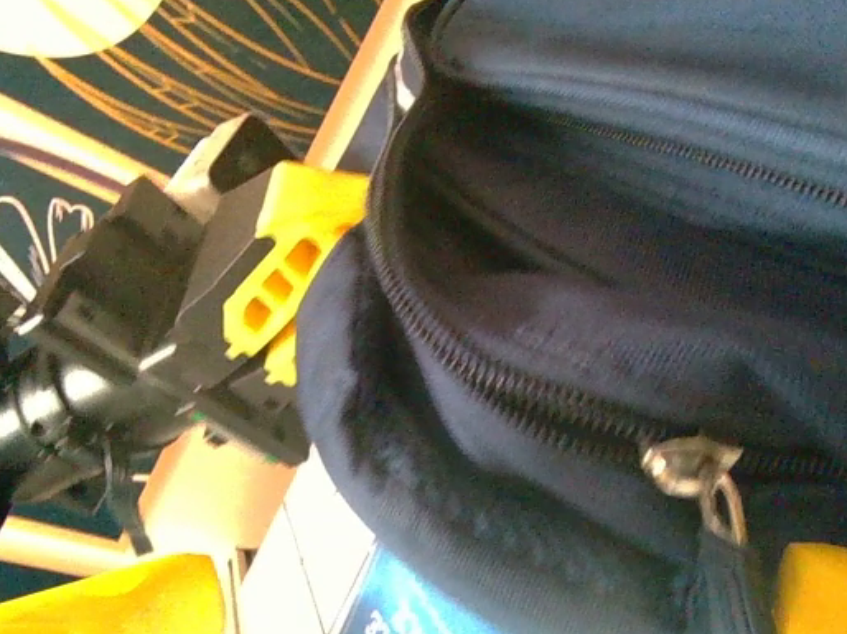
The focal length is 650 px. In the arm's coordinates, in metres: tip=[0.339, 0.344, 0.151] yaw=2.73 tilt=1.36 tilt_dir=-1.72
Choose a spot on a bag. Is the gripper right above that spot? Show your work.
Bag: pixel (516, 361)
Where the gripper would land: (632, 629)
Error right in the image ≈ 0.011 m, after correcting for the viewing angle (in raw pixels, the point is left of the landing spot)
Error up in the image ≈ 0.033 m
Image right, in the arm's axes = (cos(yaw), sin(yaw)) = (cos(2.73), sin(2.73)) = (-0.916, 0.400)
Image up, in the arm's axes = (-sin(yaw), cos(yaw)) = (-0.400, -0.916)
Move = error right * image right + error up * image up = 0.011 * (-0.916, 0.400) + 0.033 * (-0.400, -0.916) = (-0.023, -0.026) m
Target = tip + move = (0.339, 0.344) + (-0.023, -0.026) = (0.316, 0.318) m
Length of the move = sqrt((-0.023)^2 + (-0.026)^2) = 0.035 m
Lined up (within 0.02 m)? 0.035 >= 0.02, so no
